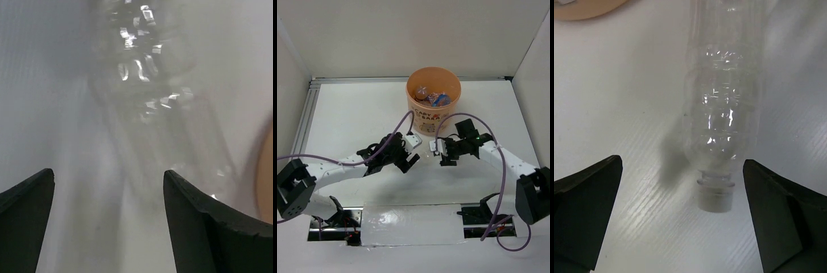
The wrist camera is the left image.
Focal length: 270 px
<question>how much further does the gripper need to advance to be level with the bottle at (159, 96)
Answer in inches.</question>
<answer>3.3 inches</answer>
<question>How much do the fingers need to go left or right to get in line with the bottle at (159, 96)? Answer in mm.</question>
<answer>right 39 millimeters</answer>
